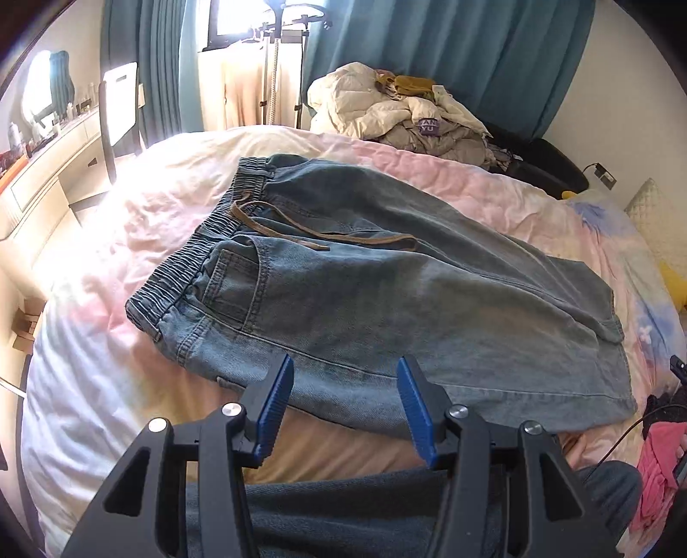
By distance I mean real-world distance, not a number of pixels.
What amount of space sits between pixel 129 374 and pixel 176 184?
338 millimetres

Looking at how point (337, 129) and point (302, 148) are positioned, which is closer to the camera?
point (302, 148)

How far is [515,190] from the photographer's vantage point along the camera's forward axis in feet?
2.05

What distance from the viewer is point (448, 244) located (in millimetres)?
422

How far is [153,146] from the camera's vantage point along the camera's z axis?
46.4 cm

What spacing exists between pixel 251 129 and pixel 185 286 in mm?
447

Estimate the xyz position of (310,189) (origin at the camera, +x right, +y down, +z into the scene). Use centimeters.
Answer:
(-5.1, -16.1, 38.6)

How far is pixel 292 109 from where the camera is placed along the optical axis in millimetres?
1091

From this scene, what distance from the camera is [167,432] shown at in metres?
0.06

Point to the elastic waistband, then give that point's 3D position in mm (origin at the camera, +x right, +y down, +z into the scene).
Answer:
(193, 253), at (-176, -46, 271)

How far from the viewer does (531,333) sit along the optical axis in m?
0.35

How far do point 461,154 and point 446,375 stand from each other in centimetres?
110.4

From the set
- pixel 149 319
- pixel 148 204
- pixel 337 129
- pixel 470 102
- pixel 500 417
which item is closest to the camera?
pixel 149 319

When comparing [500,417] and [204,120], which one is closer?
[500,417]

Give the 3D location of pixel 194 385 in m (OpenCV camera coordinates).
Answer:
(-0.160, 0.099, 0.238)

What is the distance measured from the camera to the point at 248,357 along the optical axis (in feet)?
0.79

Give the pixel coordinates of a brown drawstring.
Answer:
(317,237)

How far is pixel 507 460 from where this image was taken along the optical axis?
0.06 metres

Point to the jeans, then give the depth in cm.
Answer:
[387, 295], 31.5 cm

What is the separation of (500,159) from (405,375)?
1692 millimetres
